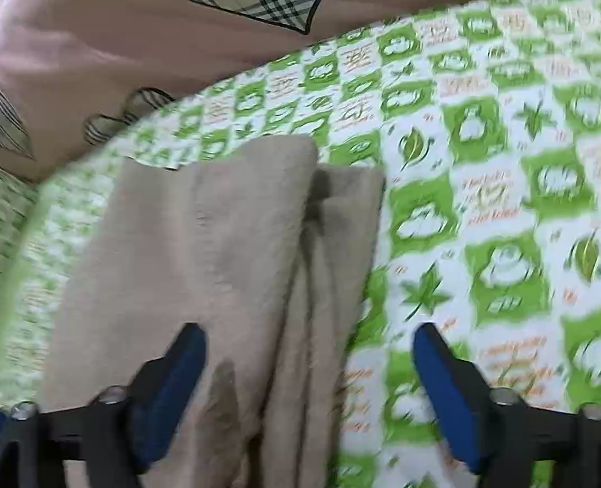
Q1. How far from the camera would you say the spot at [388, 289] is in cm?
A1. 16.9

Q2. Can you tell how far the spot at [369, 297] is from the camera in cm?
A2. 17.2

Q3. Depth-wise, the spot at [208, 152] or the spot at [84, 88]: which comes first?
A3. spot at [208, 152]

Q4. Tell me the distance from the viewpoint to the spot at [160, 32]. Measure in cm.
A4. 30.8

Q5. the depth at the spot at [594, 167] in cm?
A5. 13.1

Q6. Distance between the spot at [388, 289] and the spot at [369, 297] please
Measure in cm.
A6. 1.1

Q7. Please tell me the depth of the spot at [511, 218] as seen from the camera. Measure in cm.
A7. 14.9

